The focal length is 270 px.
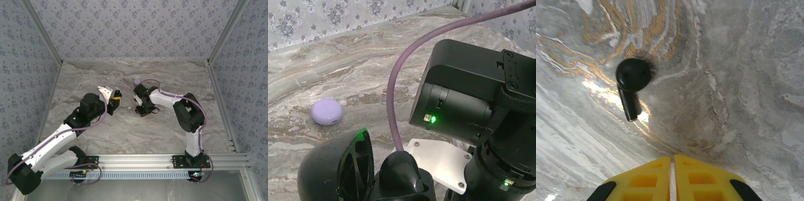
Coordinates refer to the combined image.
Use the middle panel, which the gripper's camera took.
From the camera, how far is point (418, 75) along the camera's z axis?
1.817ft

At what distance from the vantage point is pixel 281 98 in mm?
456

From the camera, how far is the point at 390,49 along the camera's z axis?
61.4 centimetres

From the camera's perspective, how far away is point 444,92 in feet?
0.64

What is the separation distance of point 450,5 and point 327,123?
63.7 centimetres

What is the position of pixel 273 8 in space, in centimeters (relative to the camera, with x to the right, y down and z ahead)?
(-25.3, -17.9, 53.2)

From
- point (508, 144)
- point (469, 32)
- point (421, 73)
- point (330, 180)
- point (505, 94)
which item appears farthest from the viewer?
point (469, 32)

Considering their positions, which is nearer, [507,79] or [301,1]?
[507,79]

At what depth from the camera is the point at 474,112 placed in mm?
194

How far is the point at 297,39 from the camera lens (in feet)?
1.97

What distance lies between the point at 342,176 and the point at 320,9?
1.951 ft

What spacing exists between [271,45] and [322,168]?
0.58 m

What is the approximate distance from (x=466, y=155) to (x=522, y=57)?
121mm

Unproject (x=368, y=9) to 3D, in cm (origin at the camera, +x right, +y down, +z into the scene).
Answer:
(-8.4, -22.6, 68.5)

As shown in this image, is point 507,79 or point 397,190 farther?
point 507,79

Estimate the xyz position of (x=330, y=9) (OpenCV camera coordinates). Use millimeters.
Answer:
(-160, -203, 614)

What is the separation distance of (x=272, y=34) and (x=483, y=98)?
20.03 inches

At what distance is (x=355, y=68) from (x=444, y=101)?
0.38m

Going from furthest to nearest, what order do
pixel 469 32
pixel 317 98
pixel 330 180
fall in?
1. pixel 469 32
2. pixel 317 98
3. pixel 330 180

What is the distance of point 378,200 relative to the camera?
74 mm

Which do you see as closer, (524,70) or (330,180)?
(330,180)

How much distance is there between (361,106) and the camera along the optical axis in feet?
1.54

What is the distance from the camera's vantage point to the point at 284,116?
427 mm
